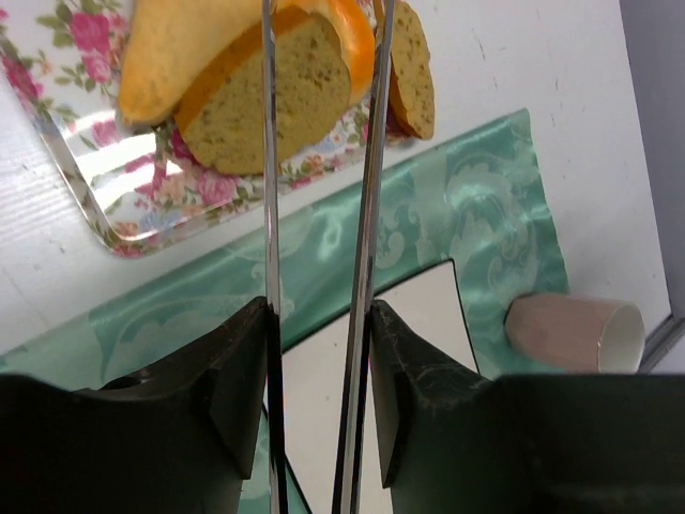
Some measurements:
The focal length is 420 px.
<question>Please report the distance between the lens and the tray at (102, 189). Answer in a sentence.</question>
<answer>The distance between the camera and the tray at (102, 189) comes out to 27.2 centimetres.</answer>
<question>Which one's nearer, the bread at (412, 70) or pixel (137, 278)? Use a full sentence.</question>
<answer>Comparing how far the bread at (412, 70) and pixel (137, 278) are from the camera, the nearer is pixel (137, 278).</answer>
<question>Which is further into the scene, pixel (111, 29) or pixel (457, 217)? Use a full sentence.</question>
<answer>Of the two, pixel (111, 29) and pixel (457, 217), the farther is pixel (457, 217).</answer>
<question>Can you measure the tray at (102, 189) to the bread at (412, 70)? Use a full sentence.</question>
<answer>Taking depth into account, the tray at (102, 189) and the bread at (412, 70) are 25.3 centimetres apart.</answer>
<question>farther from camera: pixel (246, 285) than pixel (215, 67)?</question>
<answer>yes</answer>
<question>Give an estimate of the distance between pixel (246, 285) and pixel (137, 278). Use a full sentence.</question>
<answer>Pixel (137, 278) lies at a distance from pixel (246, 285) of about 7.6 centimetres.</answer>
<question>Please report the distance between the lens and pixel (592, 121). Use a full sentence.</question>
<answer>Seen from the camera, pixel (592, 121) lies at a depth of 53.0 centimetres.</answer>
